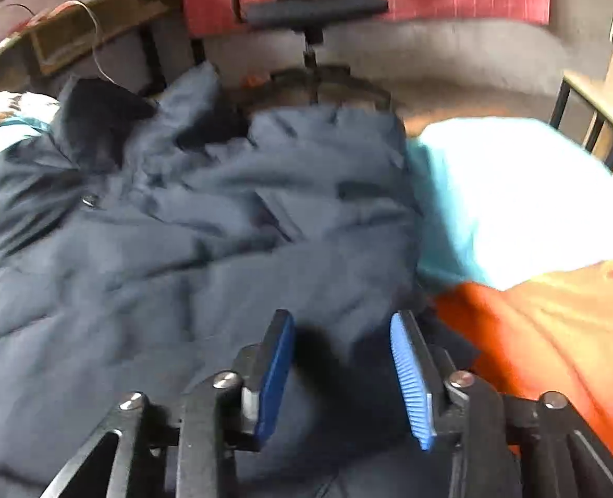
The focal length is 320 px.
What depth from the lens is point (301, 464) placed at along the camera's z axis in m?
0.11

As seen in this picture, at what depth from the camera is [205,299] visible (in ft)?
0.51

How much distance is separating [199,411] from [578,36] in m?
2.10

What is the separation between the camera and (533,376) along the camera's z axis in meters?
0.14

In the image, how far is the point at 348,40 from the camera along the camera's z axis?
132.6 centimetres

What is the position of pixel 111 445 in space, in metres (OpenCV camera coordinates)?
(-0.049, 0.047, 0.056)

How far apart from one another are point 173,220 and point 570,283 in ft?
0.93

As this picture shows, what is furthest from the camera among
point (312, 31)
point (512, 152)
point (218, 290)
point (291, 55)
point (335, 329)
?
point (291, 55)

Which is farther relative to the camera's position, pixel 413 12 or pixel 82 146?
pixel 413 12

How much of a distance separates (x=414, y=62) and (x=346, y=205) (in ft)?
5.17

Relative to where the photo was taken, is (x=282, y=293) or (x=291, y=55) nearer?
(x=282, y=293)

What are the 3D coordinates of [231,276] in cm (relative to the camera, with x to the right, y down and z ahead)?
(-3.9, 1.4, 16.2)

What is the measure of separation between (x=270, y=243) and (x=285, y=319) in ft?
0.24

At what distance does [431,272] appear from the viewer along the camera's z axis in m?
0.20

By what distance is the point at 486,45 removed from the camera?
3.936ft

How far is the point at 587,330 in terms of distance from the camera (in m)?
0.14

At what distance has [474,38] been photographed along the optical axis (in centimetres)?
118.9

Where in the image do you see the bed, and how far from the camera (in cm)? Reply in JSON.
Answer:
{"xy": [581, 318], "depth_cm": 15.1}
